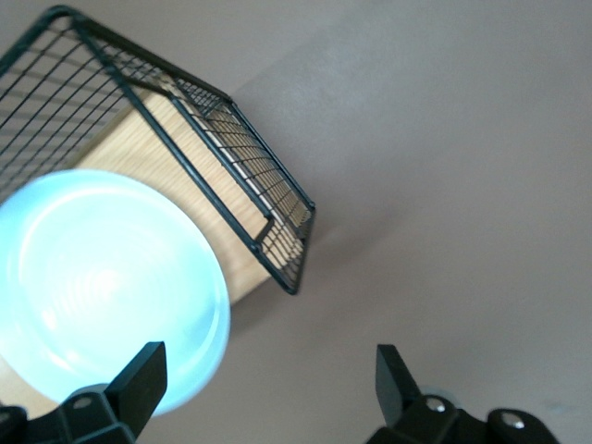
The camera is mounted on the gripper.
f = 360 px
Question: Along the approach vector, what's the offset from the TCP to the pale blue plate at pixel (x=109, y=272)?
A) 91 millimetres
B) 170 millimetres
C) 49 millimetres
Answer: A)

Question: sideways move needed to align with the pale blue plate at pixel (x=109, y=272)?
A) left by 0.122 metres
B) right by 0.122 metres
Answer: A)

